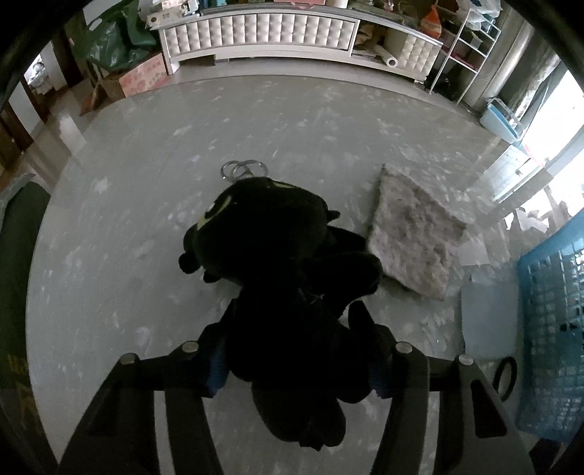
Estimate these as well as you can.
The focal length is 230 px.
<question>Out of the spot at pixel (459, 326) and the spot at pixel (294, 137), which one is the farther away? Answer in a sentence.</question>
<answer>The spot at pixel (294, 137) is further away.</answer>
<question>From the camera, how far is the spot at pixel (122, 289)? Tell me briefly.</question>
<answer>12.0 centimetres, roughly.</answer>
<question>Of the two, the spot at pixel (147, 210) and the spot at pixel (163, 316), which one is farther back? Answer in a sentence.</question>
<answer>The spot at pixel (147, 210) is further.</answer>
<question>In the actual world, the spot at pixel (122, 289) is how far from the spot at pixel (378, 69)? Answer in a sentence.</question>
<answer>I get 168.3 centimetres.</answer>
